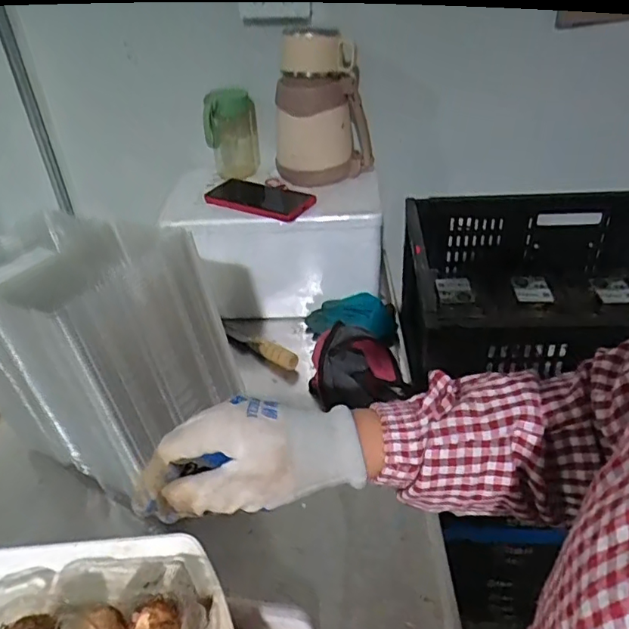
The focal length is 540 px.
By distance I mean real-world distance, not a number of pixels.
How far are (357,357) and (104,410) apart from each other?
38.5cm

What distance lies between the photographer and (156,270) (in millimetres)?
544

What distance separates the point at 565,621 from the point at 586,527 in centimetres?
3.6

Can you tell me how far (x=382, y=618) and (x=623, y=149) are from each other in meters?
0.739

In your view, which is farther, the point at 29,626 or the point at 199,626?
the point at 199,626

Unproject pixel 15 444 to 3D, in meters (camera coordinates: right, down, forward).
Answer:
(-0.382, 0.167, 0.693)

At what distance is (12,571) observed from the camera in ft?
1.415

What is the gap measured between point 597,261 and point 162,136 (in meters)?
0.876

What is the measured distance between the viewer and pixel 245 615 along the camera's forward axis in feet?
1.435

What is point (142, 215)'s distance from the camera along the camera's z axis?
1.111 metres

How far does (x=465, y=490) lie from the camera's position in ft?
1.126

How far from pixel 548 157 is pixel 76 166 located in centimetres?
82.6

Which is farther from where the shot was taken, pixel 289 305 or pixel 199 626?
pixel 289 305

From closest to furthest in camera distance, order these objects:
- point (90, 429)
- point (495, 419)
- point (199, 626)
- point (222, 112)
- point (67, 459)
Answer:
point (495, 419) → point (199, 626) → point (90, 429) → point (67, 459) → point (222, 112)

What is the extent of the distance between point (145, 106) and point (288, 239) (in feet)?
1.290

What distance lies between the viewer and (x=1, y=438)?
2.293 ft

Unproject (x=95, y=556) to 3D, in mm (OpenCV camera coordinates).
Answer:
(-177, 195, 438)

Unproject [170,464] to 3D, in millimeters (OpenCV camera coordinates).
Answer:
(-90, 94, 341)

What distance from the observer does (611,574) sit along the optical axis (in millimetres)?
185

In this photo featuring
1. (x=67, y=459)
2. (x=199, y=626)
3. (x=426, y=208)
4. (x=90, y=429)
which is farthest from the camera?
(x=426, y=208)

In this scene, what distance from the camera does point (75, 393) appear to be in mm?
497

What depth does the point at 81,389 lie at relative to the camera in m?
0.490

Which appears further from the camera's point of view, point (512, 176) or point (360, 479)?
point (512, 176)
